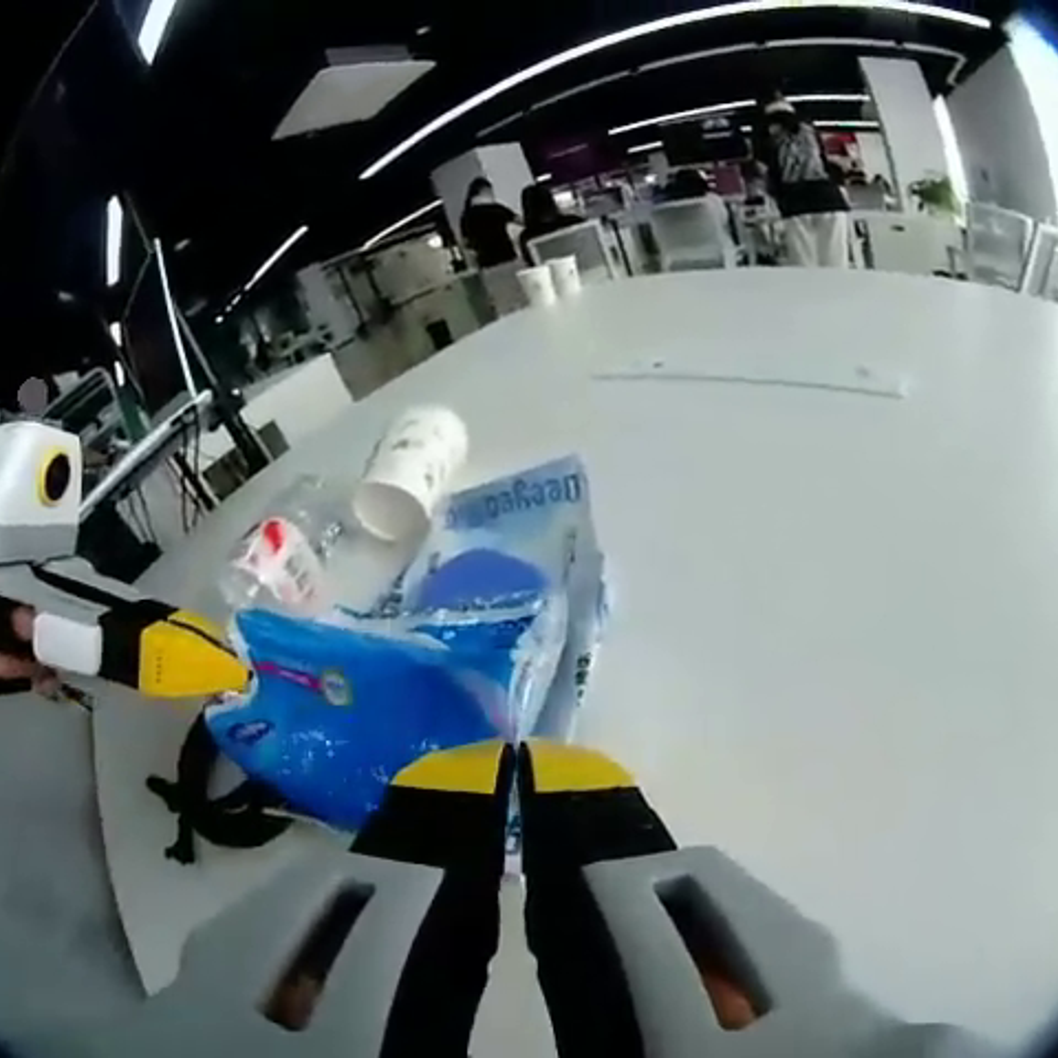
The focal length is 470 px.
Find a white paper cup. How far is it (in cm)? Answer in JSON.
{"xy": [413, 463], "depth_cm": 29.0}
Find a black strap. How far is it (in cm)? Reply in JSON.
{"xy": [232, 821], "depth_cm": 15.7}
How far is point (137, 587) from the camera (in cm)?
48.1
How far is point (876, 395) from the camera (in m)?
0.255
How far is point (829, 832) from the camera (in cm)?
9.5
